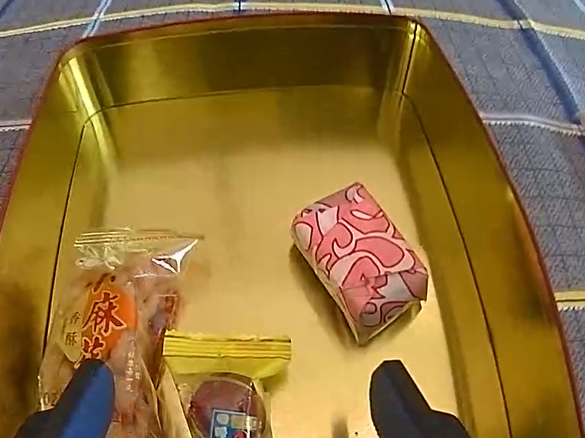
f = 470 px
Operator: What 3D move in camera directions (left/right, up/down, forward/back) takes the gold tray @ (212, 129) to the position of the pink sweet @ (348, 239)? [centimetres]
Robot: right 5.2, down 5.6, back 6.7
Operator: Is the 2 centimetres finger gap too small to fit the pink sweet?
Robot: Yes.
